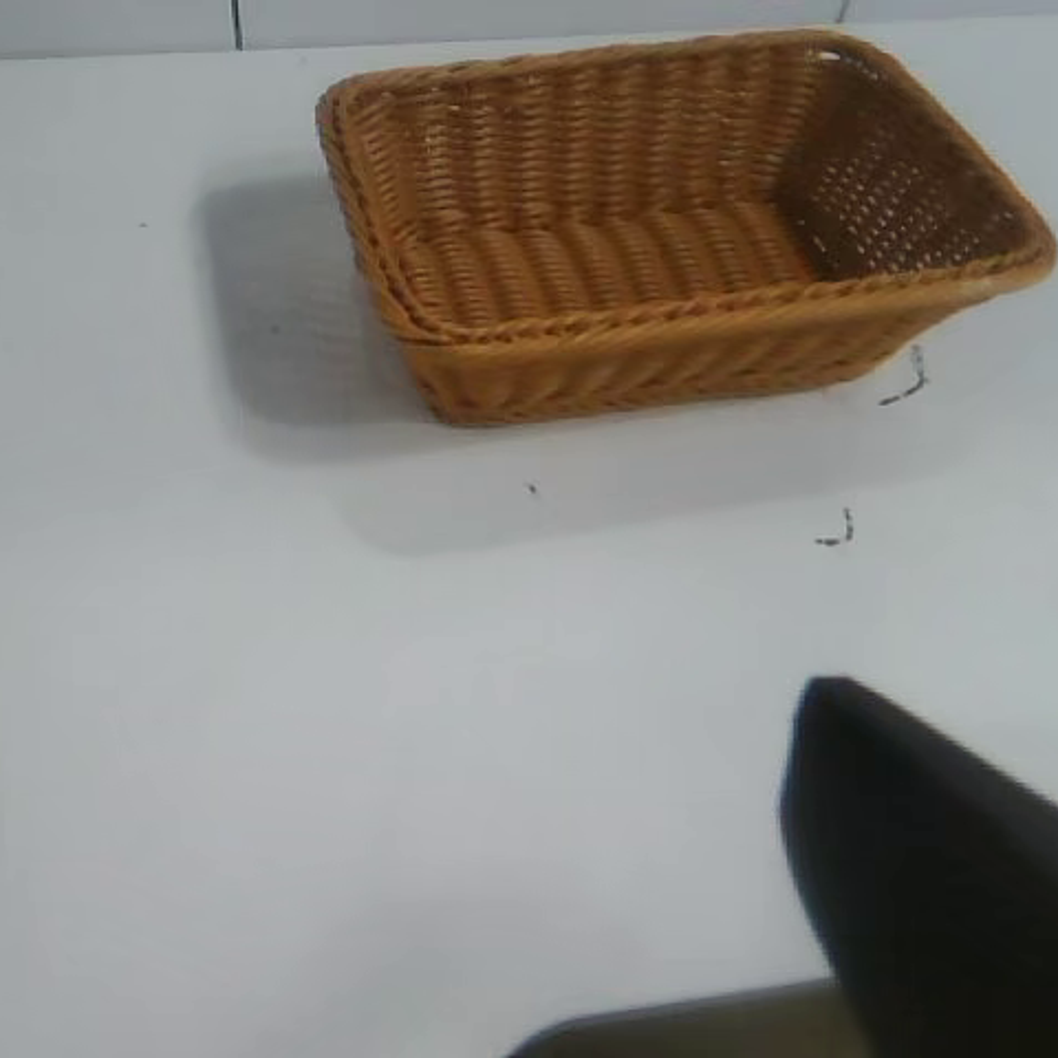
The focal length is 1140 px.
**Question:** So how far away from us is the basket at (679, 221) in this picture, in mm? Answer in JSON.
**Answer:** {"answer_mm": 540}

